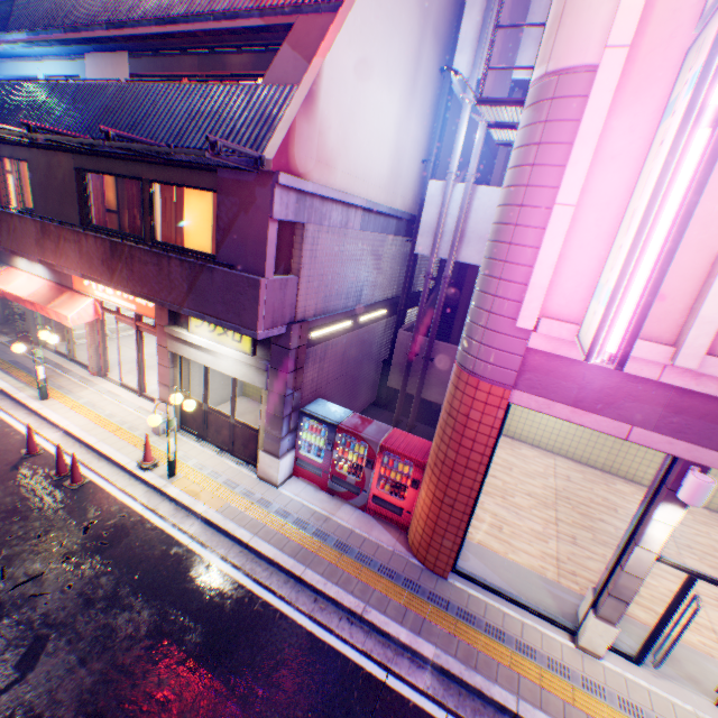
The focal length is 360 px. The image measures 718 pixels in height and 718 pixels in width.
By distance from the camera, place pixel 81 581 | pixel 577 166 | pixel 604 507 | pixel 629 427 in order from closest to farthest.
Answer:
pixel 577 166 → pixel 629 427 → pixel 81 581 → pixel 604 507

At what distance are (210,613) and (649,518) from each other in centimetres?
758

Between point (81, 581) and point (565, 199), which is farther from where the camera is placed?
point (81, 581)

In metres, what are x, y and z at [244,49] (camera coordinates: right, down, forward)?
(-2.98, -8.02, 9.31)

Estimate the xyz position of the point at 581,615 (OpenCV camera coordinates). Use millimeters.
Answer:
(4240, 4881, 6836)

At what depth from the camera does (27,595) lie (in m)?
6.23

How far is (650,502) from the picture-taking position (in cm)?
579

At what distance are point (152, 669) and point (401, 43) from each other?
44.2ft

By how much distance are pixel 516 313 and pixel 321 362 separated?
18.0 feet

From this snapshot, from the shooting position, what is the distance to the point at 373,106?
8.36m

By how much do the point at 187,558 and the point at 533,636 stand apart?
6.91 metres

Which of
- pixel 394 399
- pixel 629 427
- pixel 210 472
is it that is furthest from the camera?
pixel 394 399

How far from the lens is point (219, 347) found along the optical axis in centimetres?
892

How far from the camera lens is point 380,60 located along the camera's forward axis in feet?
26.6

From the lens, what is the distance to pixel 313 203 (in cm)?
742

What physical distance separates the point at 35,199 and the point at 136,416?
26.4ft

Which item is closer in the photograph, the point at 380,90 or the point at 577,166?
the point at 577,166

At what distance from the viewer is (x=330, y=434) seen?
350 inches

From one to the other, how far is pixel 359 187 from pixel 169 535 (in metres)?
9.12

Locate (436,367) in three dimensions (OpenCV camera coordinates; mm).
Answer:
(2569, 277, 11828)

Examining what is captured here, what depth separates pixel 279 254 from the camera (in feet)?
26.5

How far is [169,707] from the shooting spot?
5172mm

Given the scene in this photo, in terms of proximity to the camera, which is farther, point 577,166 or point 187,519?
point 187,519
